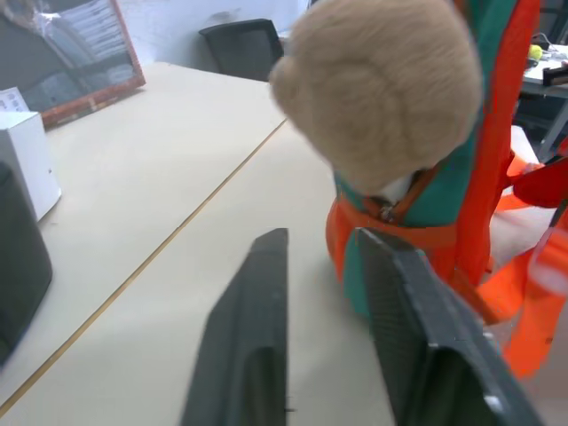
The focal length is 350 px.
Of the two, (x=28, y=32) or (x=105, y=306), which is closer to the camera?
(x=105, y=306)

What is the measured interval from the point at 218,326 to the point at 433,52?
9.1 centimetres

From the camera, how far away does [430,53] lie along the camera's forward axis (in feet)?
0.317

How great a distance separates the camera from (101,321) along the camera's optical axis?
253mm

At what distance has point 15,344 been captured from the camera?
0.763ft

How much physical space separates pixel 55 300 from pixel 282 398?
268 millimetres

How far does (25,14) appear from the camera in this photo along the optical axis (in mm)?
465

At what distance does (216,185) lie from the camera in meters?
0.390

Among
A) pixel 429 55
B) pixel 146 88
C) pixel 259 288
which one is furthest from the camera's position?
pixel 146 88

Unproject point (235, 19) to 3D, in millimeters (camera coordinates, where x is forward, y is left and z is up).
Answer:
(952, 133, 538)

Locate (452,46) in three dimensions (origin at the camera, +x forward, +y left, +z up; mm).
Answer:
(96, -47, 47)

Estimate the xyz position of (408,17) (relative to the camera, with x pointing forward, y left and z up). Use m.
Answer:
(0.098, -0.035, 0.056)

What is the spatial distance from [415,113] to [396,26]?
2.5 centimetres

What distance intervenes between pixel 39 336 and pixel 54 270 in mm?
62

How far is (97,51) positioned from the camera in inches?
21.96

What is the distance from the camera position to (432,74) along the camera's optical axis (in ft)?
0.318

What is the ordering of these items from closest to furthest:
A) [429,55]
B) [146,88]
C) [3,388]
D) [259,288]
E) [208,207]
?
1. [259,288]
2. [429,55]
3. [3,388]
4. [208,207]
5. [146,88]

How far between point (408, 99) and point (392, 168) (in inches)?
0.96

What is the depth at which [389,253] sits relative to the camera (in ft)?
0.247

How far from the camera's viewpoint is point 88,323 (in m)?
0.252

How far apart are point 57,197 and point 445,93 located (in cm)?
37.5

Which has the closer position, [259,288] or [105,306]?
[259,288]
